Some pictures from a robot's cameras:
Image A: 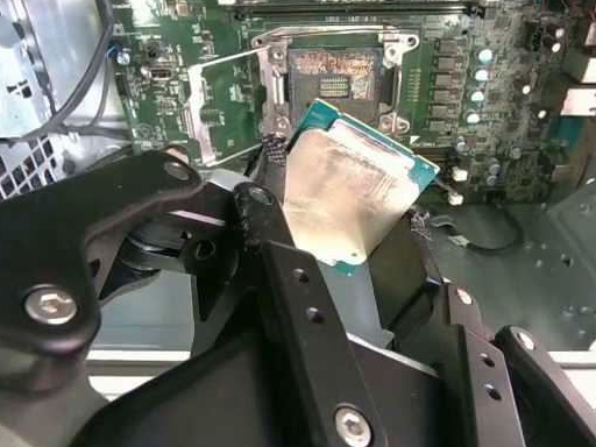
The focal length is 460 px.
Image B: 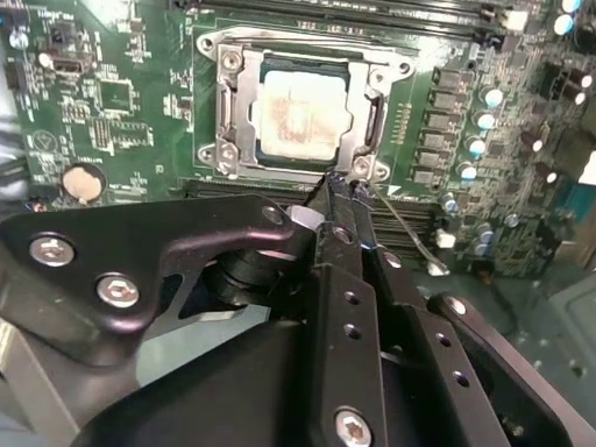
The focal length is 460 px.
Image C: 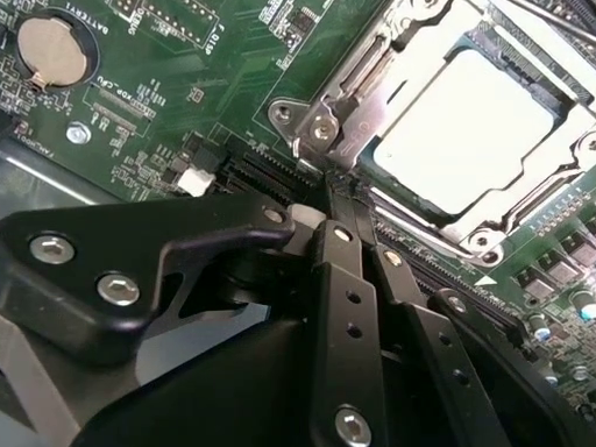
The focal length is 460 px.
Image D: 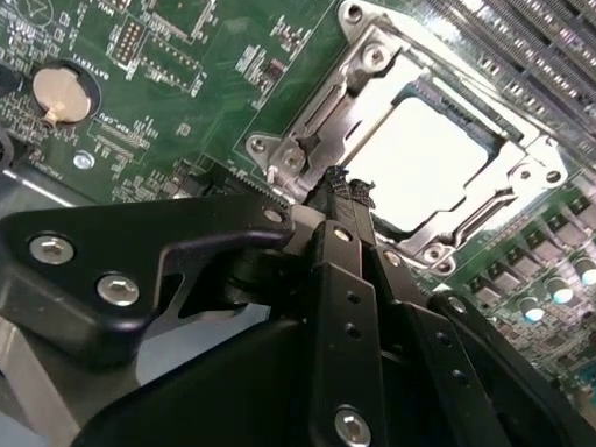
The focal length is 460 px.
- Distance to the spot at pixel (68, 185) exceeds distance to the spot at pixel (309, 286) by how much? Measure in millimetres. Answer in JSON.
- {"result_mm": 92}
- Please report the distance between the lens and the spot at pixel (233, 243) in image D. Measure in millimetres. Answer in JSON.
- {"result_mm": 99}
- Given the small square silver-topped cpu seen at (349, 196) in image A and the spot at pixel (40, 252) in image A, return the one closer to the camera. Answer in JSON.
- {"result": "spot at pixel (40, 252) in image A"}
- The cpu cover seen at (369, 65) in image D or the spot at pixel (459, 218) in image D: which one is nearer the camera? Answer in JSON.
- {"result": "cpu cover seen at (369, 65) in image D"}
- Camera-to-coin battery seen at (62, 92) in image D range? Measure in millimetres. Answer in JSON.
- {"result_mm": 160}
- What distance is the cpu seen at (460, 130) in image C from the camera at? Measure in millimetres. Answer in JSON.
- {"result_mm": 138}
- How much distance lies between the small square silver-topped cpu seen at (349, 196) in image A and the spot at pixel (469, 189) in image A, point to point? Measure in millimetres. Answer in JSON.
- {"result_mm": 225}
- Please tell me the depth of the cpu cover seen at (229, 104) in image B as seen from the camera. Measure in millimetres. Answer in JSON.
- {"result_mm": 225}
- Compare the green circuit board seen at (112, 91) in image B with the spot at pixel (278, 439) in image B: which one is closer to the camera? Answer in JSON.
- {"result": "spot at pixel (278, 439) in image B"}
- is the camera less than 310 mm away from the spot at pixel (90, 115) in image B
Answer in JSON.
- {"result": true}
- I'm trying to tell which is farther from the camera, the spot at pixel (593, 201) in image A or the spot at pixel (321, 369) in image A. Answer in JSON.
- {"result": "spot at pixel (593, 201) in image A"}
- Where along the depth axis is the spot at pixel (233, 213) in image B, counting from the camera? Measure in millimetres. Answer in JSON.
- {"result_mm": 103}
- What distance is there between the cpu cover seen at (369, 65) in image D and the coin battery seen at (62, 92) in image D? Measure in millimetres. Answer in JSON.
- {"result_mm": 105}
